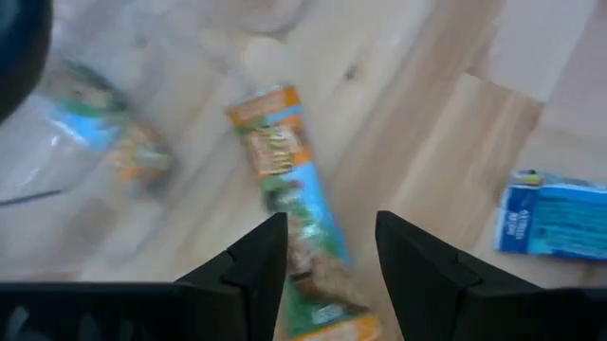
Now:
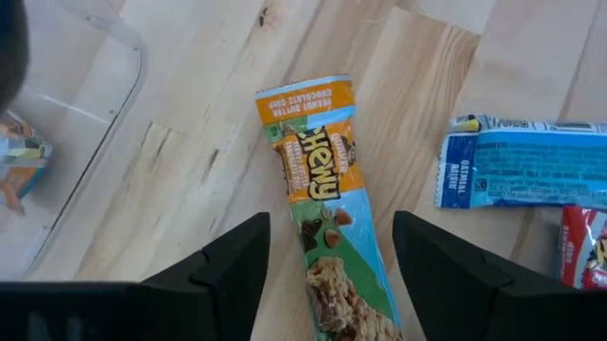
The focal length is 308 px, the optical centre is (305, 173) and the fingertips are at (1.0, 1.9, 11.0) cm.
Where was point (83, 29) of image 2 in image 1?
[209, 72]
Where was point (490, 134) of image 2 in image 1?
[551, 189]
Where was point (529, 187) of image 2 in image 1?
[587, 241]
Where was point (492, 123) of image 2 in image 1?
[553, 180]
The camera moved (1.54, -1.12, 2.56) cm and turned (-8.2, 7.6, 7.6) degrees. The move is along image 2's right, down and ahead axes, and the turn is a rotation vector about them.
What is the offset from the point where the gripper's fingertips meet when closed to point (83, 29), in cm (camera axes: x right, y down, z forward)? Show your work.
Match in image 1: (209, 72)
Lens distortion: small
With the camera's turn undone = (209, 72) rotated by (8.2, -7.6, -7.6) degrees = (137, 31)
Parallax in x = 137 - 83 = 54 px
Pixels from centre = 137 - 305 = -168 px
Depth = (focal length * move right - pixels from centre * move ahead) / parallax = (308 * 1.54 - (-168) * 2.56) / 54 = (474.32 - (-430.08)) / 54 = 904.4 / 54 = 16.7 cm
Right of the camera ~ -12.2 cm
Down from the camera ~ -7.9 cm
From the fingertips = (right, down, depth) - fingertips = (-12.2, -7.9, 16.7) - (1.0, 1.9, 11.0) = (-13.2, -9.8, 5.7) cm
Would the fingertips close on that exact spot? no
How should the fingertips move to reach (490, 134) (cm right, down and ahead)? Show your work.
Match in image 1: (551, 189)
Lens distortion: small
With the camera's turn undone = (551, 189) rotated by (8.2, -7.6, -7.6) degrees = (489, 118)
Parallax in y = 118 - 134 = -16 px
Pixels from centre = 118 - 173 = -55 px
Depth = (focal length * move down - pixels from centre * move ahead) / parallax = (308 * (-1.12) - (-55) * 2.56) / (-16) = (-344.96 - (-140.8)) / (-16) = -204.16 / (-16) = 12.8 cm
Right of the camera = (x - centre x) * depth / focal length = (490 - 305) * 12.8 / 308 = 7.7 cm
Down from the camera = (y - centre y) * depth / focal length = (134 - 173) * 12.8 / 308 = -1.6 cm
From the fingertips = (right, down, depth) - fingertips = (7.7, -1.6, 12.8) - (1.0, 1.9, 11.0) = (6.7, -3.5, 1.8) cm
Would the fingertips close on that exact spot? no
